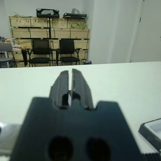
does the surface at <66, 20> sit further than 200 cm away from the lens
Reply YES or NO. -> YES.
